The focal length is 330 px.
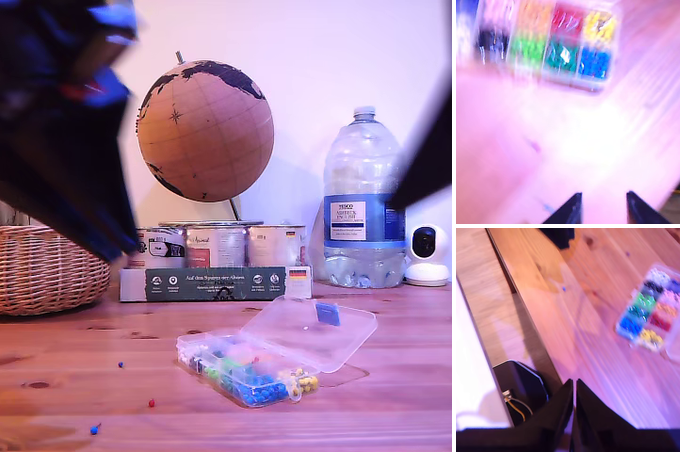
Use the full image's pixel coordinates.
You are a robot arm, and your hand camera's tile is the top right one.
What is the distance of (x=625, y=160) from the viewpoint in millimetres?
240

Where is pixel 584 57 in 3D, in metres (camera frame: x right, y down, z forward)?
(0.012, -0.040, 0.241)

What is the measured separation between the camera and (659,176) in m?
0.241

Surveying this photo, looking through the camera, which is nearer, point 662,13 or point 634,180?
point 634,180

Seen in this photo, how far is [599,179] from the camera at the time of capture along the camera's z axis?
235 mm

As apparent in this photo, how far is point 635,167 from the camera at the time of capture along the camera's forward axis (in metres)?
0.240

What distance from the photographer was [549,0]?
25.0 centimetres

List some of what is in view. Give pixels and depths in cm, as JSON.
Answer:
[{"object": "box", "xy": [527, 34], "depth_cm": 24.0}]

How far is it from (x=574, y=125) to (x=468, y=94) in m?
0.077

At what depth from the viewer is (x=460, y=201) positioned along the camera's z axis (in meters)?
0.219

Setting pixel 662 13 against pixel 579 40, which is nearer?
pixel 579 40

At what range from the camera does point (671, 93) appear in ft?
0.839

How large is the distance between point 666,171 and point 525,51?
0.449 ft

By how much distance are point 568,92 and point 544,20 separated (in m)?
0.054

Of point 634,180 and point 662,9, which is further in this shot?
point 662,9

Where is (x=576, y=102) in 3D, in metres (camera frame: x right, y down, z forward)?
(0.007, -0.007, 0.244)

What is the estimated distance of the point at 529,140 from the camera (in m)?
0.234

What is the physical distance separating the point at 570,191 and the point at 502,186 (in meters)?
0.047
